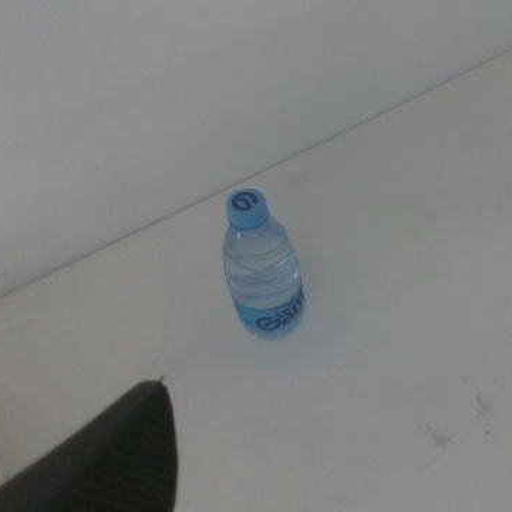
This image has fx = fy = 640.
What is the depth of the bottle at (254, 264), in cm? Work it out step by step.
Physical span ~ 6.5 cm
Endpoints: (225, 270), (297, 256)
Span in pixels = sqrt((297 - 225)**2 + (270 - 256)**2) = 73 px
Distance = focal length * physical span / span in pixels = 640 * 6.5 / 73 = 57.0 cm
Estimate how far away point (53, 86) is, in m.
0.548
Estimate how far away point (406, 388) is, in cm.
58.0
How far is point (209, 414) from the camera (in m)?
0.577
